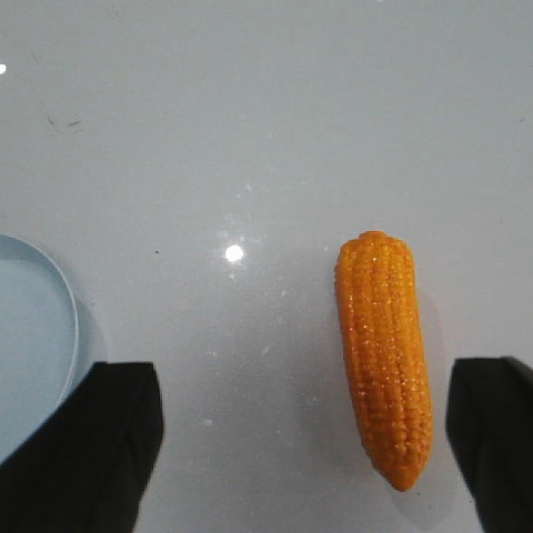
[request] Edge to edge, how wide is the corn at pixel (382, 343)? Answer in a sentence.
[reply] The physical width of the corn at pixel (382, 343) comes out to 4.1 cm.
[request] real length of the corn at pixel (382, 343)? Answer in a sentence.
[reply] End to end, the corn at pixel (382, 343) spans about 13.6 cm.
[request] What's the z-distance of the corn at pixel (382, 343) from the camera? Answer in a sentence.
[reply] In camera coordinates, the corn at pixel (382, 343) has a depth of 28.2 cm.
